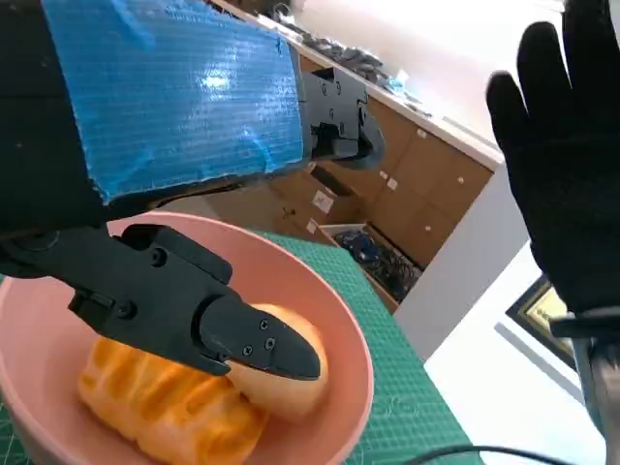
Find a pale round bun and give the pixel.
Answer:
(288, 396)

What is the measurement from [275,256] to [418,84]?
6.785 ft

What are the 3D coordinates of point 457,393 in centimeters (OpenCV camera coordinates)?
(38.4, 40.9, 97.2)

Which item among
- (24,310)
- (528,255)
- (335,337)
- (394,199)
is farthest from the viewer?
(394,199)

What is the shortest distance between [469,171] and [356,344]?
147.3cm

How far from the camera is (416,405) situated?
35.8cm

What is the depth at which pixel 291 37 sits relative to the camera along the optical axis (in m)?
2.345

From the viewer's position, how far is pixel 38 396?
0.531ft

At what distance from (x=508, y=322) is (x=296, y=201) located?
1.203 meters

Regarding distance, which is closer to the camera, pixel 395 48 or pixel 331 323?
pixel 331 323

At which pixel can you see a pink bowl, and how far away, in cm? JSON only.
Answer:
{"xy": [329, 321], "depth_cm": 27.2}

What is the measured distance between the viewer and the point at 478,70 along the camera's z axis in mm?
1856

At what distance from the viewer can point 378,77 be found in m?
2.120

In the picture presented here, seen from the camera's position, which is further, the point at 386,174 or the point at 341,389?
the point at 386,174

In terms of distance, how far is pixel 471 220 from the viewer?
0.859 meters

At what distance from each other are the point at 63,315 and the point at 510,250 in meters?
0.808

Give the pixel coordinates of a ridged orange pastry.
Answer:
(166, 401)

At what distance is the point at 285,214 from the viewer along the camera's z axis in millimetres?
1969

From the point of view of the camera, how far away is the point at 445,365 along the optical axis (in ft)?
3.172

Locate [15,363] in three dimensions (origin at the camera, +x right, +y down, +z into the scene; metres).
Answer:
(-0.121, 0.053, 0.155)
